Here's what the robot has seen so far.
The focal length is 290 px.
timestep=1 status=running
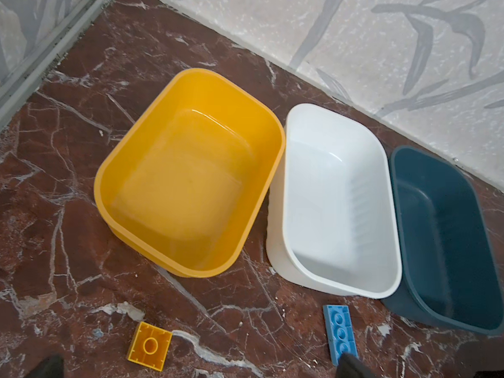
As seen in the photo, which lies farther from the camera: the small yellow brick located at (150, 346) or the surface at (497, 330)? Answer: the surface at (497, 330)
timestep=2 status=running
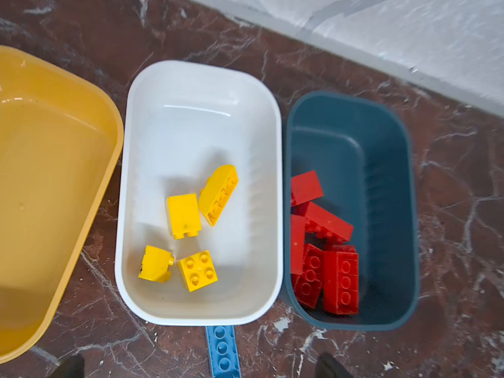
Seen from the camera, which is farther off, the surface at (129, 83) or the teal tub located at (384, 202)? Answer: the teal tub located at (384, 202)
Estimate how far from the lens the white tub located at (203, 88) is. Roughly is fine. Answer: 33 centimetres
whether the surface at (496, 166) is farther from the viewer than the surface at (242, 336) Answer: yes
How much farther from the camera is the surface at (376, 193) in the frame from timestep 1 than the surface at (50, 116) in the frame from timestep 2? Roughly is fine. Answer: 16 centimetres
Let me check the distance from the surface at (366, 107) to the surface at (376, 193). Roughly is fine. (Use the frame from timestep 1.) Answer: 27 centimetres
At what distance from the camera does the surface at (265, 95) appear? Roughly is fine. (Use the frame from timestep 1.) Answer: 52 centimetres
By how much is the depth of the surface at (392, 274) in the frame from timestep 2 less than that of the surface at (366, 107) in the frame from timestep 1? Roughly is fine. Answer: 28 centimetres
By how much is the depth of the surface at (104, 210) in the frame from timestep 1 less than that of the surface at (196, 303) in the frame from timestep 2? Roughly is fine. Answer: 5 centimetres
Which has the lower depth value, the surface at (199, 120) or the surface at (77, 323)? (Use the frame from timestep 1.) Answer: the surface at (77, 323)
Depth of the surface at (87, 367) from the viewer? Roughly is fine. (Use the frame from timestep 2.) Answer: 26 centimetres
